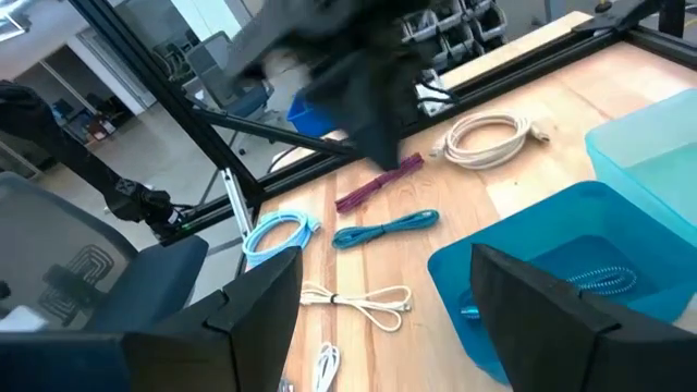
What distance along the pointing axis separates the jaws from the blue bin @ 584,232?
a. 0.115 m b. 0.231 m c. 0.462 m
b
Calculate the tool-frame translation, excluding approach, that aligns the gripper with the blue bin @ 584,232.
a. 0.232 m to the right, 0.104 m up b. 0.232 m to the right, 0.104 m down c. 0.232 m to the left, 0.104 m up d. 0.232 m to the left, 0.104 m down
b
